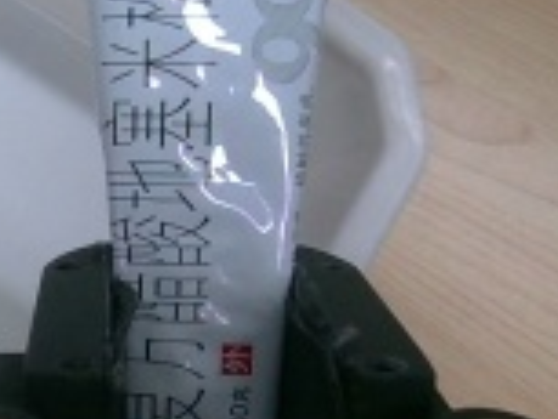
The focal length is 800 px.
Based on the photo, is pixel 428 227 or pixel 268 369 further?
pixel 428 227

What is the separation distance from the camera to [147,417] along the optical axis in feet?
0.295

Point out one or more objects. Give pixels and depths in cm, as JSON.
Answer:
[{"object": "tube", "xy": [206, 129], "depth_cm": 8.6}]

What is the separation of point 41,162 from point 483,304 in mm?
151

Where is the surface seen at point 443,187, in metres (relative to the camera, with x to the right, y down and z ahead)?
(0.051, -0.006, 0.270)

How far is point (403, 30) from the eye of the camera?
268 mm

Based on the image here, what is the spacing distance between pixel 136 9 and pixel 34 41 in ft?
0.610

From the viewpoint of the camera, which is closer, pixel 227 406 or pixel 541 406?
pixel 227 406

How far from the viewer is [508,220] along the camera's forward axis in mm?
273

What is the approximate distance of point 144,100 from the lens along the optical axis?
0.085 metres

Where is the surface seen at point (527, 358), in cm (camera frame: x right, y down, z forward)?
(7.9, 4.9, 27.5)

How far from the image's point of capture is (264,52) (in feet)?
0.282

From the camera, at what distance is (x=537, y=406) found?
0.903 ft

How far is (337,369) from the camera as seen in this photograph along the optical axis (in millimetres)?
80

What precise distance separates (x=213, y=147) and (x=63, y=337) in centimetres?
2.6

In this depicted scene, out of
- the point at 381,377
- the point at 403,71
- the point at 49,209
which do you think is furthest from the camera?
the point at 49,209

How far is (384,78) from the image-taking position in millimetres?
139
